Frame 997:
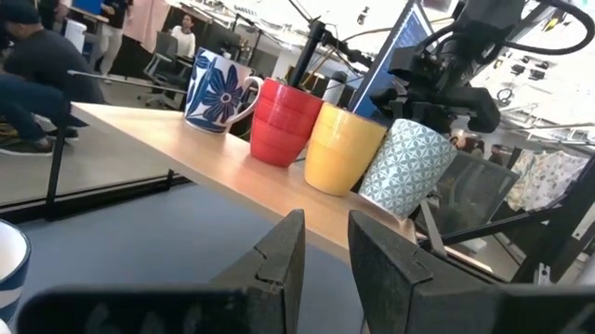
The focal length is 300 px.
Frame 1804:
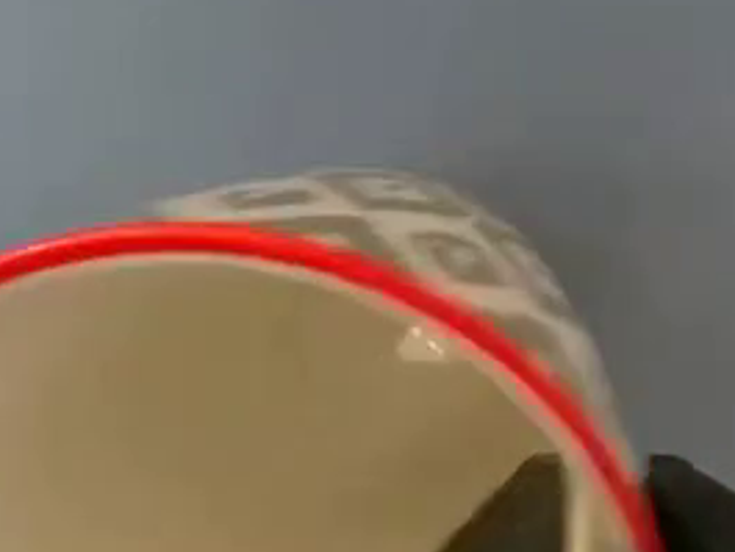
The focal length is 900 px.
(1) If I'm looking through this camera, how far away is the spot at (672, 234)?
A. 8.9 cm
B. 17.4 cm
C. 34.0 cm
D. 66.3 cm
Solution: B
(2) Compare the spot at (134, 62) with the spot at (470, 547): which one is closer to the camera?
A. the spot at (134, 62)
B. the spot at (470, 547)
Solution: B
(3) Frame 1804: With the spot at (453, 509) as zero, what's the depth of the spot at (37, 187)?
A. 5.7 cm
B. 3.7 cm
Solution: A
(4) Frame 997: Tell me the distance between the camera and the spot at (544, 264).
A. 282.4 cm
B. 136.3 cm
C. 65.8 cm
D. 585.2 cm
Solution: C
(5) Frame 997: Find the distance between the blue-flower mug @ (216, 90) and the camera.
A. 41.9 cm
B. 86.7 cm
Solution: A
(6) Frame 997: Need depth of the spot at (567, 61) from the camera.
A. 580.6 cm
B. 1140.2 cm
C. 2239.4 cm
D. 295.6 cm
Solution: D
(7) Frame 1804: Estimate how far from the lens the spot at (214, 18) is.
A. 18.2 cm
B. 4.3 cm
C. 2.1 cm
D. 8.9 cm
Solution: A
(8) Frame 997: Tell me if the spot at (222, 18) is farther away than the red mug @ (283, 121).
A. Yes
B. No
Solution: A
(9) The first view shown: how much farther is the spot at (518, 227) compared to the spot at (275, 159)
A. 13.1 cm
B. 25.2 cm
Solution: B
